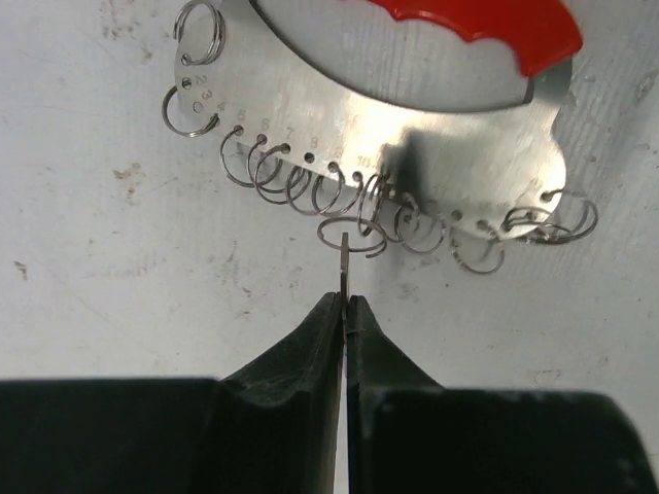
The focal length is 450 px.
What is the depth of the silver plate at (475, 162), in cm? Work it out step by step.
Actual size ~ 15.0 cm
Edges: (177, 84), (562, 156)
Size in pixels = sqrt((562 - 177)**2 + (156 - 84)**2) = 392 px
Depth = focal length * actual size / size in pixels = 450 * 15.0 / 392 = 17.2 cm
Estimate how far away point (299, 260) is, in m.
0.200
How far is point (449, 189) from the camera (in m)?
0.168
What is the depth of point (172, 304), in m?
0.226
